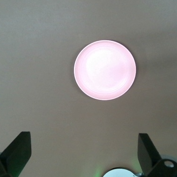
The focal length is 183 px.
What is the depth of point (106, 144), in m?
0.685
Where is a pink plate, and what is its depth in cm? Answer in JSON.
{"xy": [105, 70], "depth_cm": 60.5}
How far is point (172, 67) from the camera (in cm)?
60.6
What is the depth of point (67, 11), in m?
0.563
